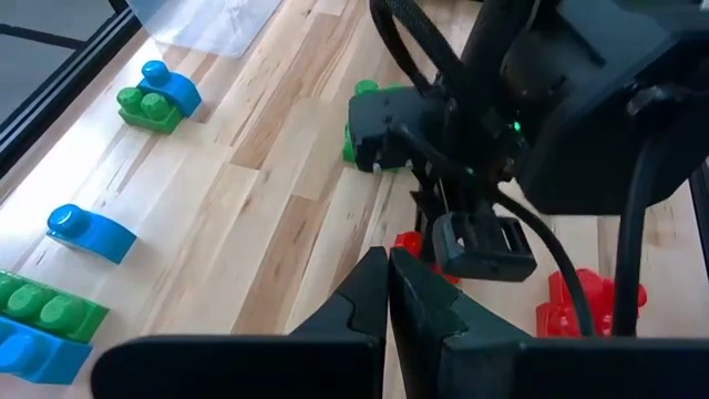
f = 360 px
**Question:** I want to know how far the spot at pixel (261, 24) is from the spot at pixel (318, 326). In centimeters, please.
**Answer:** 55.7 cm

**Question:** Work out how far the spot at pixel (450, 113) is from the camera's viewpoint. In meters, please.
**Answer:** 0.201 m

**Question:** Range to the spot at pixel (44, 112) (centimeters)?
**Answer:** 42.8 cm

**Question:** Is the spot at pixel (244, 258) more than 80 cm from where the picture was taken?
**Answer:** no

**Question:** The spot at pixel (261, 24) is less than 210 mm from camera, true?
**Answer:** no

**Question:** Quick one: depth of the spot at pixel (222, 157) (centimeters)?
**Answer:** 40.4 cm

